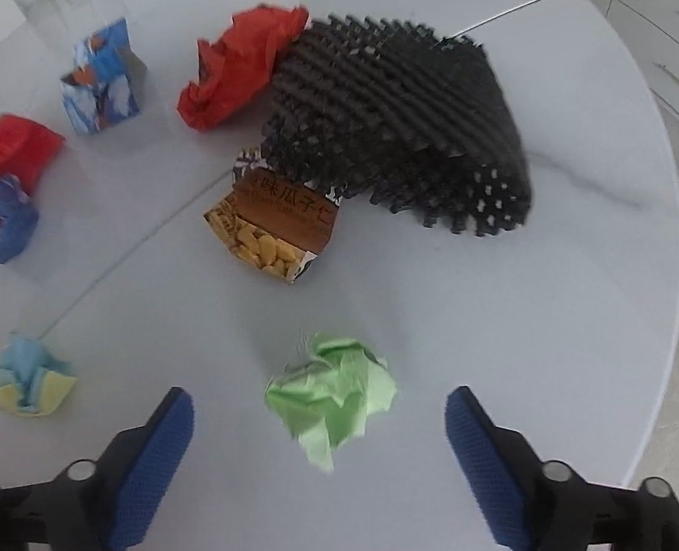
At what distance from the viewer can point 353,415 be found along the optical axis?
121 millimetres

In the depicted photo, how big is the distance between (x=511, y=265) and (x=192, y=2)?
352 millimetres

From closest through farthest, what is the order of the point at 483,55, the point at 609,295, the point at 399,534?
the point at 399,534
the point at 609,295
the point at 483,55

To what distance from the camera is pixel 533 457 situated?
76 mm

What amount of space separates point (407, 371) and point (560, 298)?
0.240 feet

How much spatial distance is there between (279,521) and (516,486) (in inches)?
3.68

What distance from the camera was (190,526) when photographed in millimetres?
122

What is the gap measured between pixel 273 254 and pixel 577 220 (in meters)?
0.140

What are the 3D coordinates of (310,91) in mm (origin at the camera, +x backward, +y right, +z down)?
(-141, -10, -72)

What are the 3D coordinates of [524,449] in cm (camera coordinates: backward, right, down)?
(-7.9, 4.5, 4.1)

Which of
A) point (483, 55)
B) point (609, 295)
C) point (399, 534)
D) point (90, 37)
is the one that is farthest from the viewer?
point (90, 37)

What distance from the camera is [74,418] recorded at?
14.2cm

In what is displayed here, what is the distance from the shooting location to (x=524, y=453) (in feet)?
0.254

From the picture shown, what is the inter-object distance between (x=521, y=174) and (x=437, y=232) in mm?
46

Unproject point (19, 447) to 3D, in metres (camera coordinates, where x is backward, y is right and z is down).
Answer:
(-0.137, -0.166, 0.088)

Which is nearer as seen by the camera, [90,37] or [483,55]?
[483,55]

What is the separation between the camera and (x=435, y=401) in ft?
0.445

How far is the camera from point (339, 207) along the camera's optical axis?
16.6cm

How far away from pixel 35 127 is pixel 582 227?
32.2cm

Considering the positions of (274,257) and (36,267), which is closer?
(274,257)

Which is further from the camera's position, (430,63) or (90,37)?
(90,37)

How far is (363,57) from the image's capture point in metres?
0.157

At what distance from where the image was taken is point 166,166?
193 mm
